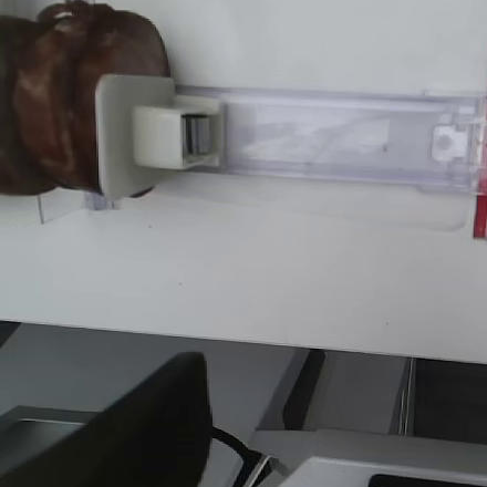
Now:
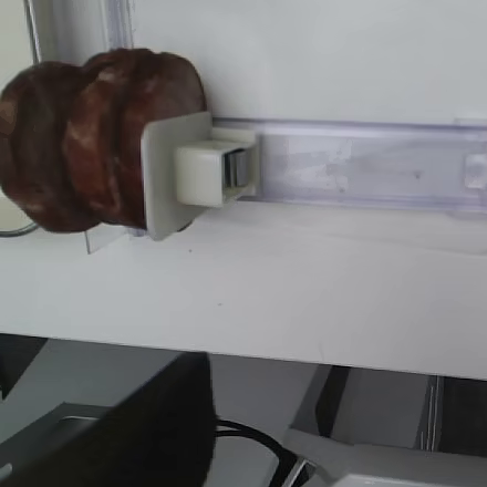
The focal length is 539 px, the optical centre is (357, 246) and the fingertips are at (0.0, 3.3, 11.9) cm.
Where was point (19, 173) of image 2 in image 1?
out of view
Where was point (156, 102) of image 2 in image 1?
[115, 56]
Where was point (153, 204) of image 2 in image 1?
[107, 160]
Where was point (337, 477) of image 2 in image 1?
[299, 464]
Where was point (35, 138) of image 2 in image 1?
out of view
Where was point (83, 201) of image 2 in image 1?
[35, 160]
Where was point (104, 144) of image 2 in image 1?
[57, 96]
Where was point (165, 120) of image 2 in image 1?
[123, 74]
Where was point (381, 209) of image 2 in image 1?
[348, 183]
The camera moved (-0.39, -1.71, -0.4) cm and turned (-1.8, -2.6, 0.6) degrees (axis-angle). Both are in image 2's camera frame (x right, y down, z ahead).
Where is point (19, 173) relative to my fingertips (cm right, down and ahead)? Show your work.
In image 1: out of view, so can't triangulate
Depth by eye ≈ 16.9 cm
Right of the camera = (x - centre x) · depth / focal length = (19 - 357) · 16.9 / 539 = -10.6 cm
Down from the camera = (y - centre y) · depth / focal length = (173 - 246) · 16.9 / 539 = -2.3 cm
From the fingertips = (right, down, depth) - fingertips = (-10.6, -2.3, 16.9) - (0.0, 3.3, 11.9) = (-10.6, -5.6, 5.0) cm
Between the fingers? no
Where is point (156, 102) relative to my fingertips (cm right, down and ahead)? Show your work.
In image 1: (115, 56)
Lens distortion: small
With the camera's turn undone = (115, 56) rotated by (1.8, 2.6, -0.6) degrees = (139, 43)
Disparity in y = 43 - 102 = -59 px
Pixels from centre = 43 - 246 = -203 px
Depth = (focal length · move down - pixels from centre · move ahead) / disparity = (539 · (-1.71) - (-203) · (-0.4)) / (-59) = (-921.69 - 81.2) / (-59) = -1002.89 / (-59) = 17.0 cm
Right of the camera = (x - centre x) · depth / focal length = (156 - 357) · 17.0 / 539 = -6.3 cm
Down from the camera = (y - centre y) · depth / focal length = (102 - 246) · 17.0 / 539 = -4.5 cm
From the fingertips = (right, down, depth) - fingertips = (-6.3, -4.5, 17.0) - (0.0, 3.3, 11.9) = (-6.3, -7.8, 5.1) cm
Between the fingers? no
